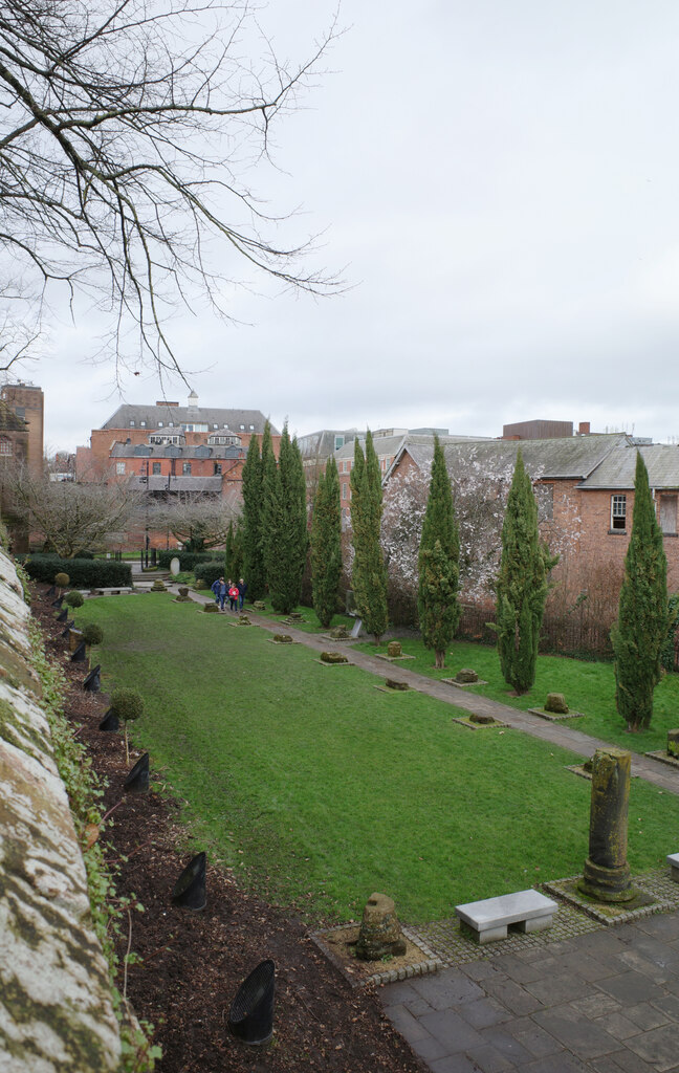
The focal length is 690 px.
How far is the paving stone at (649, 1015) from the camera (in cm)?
547.3
